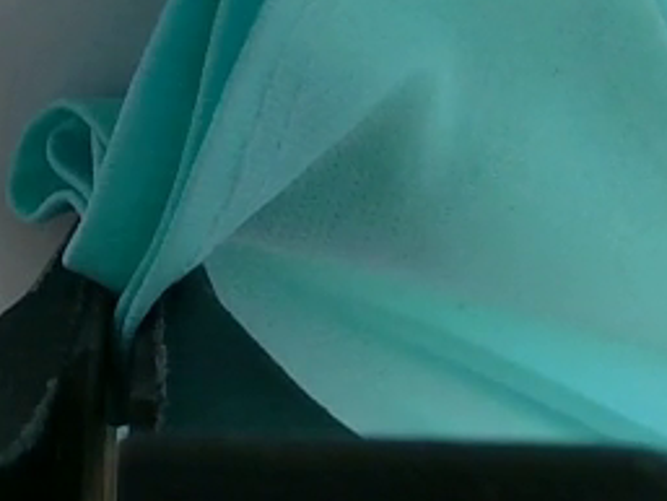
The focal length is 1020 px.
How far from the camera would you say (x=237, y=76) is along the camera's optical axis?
132mm

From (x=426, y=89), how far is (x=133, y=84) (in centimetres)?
4.3

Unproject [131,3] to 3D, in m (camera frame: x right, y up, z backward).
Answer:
(-0.026, 0.032, -0.128)

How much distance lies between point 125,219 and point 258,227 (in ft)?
0.073

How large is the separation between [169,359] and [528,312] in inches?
3.87

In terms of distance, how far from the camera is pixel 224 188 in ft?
0.451

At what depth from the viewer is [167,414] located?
7.9 cm

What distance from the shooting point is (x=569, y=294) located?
0.583 ft

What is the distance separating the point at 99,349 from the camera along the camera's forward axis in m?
0.093

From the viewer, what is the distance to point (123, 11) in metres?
0.129

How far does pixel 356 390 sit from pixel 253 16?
0.069 metres

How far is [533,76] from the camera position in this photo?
15.4 centimetres

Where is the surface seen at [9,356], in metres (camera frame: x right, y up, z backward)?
(-0.029, -0.010, -0.089)

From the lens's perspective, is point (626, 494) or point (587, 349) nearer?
point (626, 494)

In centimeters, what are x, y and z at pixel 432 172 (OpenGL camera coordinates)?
(1.4, 1.2, -15.4)

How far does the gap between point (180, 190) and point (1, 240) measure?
0.098 feet

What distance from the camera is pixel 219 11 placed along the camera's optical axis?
128 mm

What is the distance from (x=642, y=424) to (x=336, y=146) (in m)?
0.090

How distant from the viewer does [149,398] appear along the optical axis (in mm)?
83
